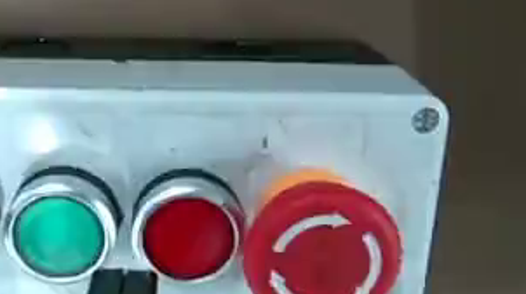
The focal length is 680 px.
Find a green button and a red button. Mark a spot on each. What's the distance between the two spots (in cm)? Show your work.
Green button: pixel (58, 233), depth ~ 17.3 cm
Red button: pixel (324, 253), depth ~ 16.3 cm
Gap in the image plane ~ 6.6 cm
Depth gap = 17.3 - 16.3 = 1.0 cm
Distance = sqrt(gap in the image plane**2 + depth gap**2) = sqrt(6.6**2 + 1.0**2) = 6.7 cm
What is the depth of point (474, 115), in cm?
24.6
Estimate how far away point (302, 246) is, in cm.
16.3
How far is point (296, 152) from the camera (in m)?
0.179
